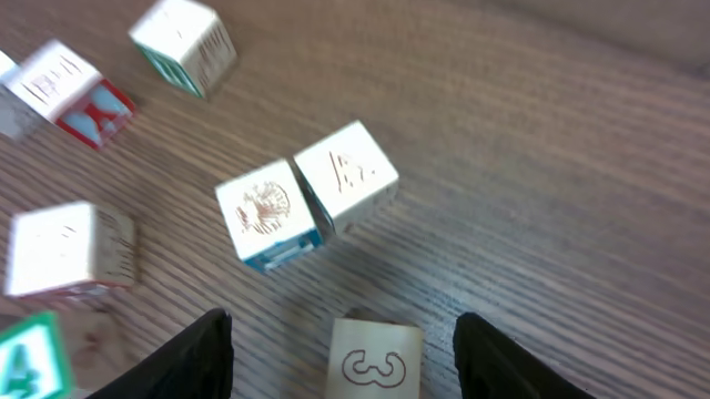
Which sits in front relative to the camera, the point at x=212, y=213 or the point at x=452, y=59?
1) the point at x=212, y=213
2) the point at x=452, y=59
1
